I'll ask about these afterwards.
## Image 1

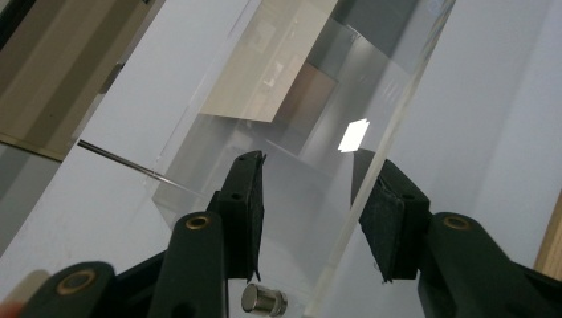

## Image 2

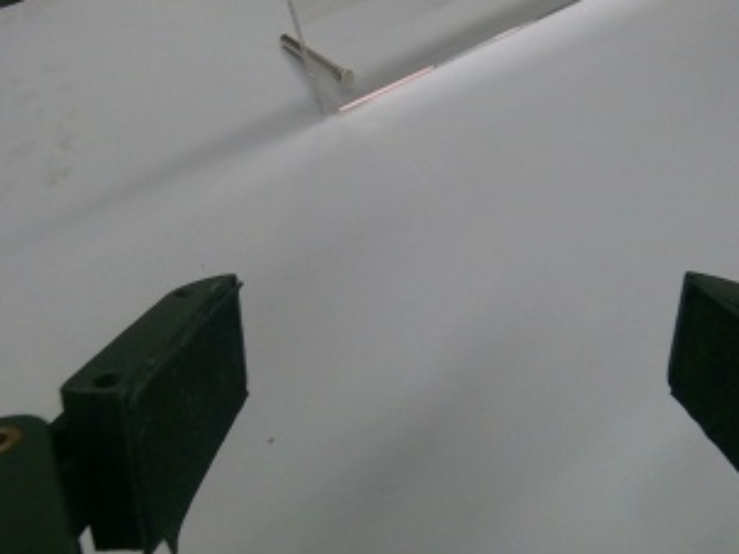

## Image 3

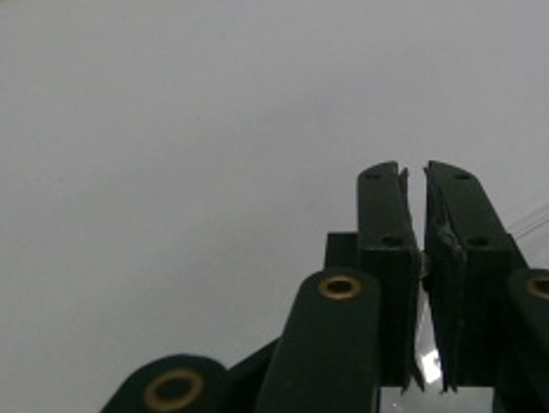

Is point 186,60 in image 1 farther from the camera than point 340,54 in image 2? yes
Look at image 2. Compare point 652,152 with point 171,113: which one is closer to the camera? point 652,152
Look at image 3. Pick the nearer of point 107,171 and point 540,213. point 540,213
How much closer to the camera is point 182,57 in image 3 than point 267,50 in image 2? 5.6 cm
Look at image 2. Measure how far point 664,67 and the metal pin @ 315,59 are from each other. approx. 17.3 cm
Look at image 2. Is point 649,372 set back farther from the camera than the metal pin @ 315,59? no
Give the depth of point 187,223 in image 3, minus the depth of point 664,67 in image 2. -6.0 cm
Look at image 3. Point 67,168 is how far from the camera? approx. 20.7 cm
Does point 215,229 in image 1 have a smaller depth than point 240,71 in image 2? yes
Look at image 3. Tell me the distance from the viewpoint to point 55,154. approx. 21.2 cm
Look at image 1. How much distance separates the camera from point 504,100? approx. 14.6 cm
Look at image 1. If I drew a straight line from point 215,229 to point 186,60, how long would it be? approx. 31.2 cm
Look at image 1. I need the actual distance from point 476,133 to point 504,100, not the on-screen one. approx. 2.2 cm
